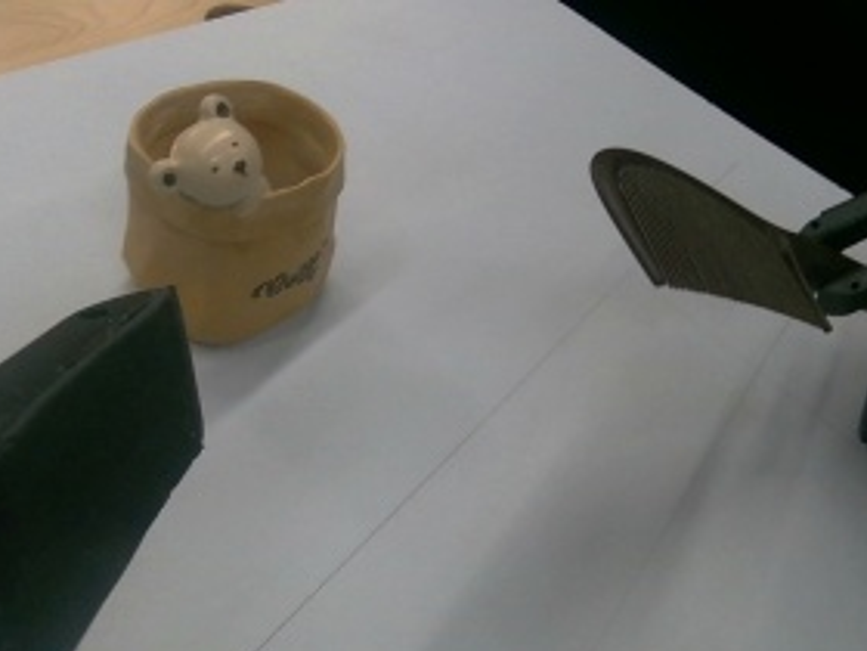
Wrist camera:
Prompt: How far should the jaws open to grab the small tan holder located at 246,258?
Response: 3.0 inches

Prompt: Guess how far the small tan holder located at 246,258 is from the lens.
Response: 9.8 inches

